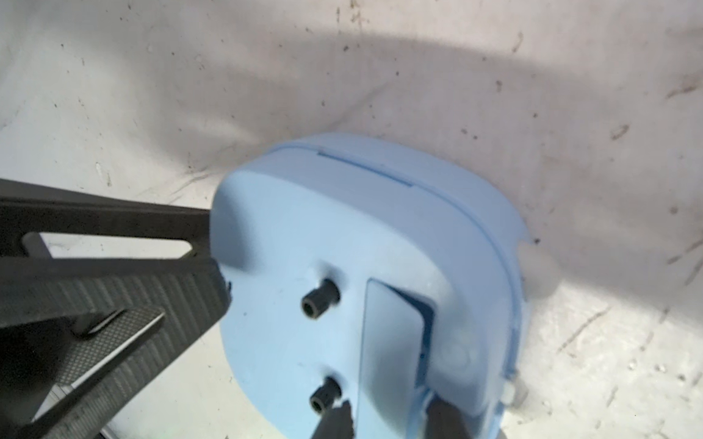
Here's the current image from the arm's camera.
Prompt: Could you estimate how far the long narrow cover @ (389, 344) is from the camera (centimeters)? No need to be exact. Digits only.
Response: 9

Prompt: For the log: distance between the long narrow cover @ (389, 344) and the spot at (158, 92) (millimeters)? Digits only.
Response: 156

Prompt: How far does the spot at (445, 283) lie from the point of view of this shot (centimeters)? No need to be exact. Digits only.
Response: 8

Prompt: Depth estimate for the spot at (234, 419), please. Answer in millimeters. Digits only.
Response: 261

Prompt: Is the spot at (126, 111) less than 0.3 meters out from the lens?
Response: Yes

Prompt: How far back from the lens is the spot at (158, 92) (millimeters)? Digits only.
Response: 190

